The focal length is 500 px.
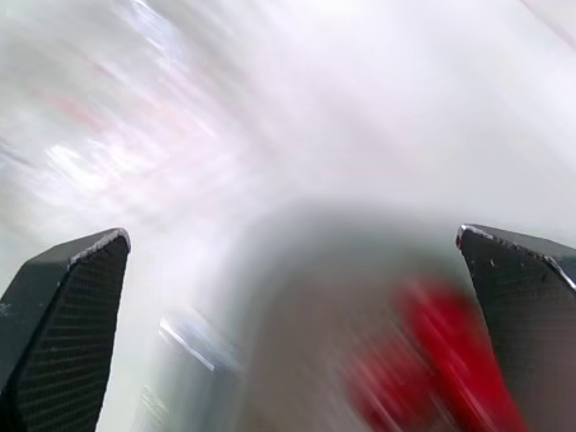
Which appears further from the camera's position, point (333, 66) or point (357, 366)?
point (333, 66)

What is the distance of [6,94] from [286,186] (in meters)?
0.170

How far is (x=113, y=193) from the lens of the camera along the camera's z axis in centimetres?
24.8

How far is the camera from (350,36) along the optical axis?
28.2cm

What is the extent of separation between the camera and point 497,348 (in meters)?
0.092

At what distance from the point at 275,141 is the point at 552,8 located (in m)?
0.182

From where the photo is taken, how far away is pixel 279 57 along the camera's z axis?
0.276 meters

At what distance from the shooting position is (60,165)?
254 mm

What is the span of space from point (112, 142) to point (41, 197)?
4.6 centimetres

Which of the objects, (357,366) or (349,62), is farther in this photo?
(349,62)

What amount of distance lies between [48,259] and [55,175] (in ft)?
0.656

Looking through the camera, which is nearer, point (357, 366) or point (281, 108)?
point (357, 366)

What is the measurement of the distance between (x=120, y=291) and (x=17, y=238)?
7.03 inches

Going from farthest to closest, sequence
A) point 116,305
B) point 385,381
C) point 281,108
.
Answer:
1. point 281,108
2. point 385,381
3. point 116,305

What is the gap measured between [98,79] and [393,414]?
0.746ft

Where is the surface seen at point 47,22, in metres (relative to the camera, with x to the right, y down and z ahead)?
(-0.146, -0.118, 0.289)

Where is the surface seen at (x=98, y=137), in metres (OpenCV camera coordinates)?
(-0.102, -0.042, 0.260)

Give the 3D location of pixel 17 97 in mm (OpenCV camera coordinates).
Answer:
(-154, -68, 270)

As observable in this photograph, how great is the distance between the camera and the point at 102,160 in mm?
255

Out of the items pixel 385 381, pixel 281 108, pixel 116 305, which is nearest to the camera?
pixel 116 305

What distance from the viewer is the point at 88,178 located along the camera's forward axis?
0.823 ft

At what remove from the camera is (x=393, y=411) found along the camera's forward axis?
0.655 feet

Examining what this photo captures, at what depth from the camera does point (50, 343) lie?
0.062m
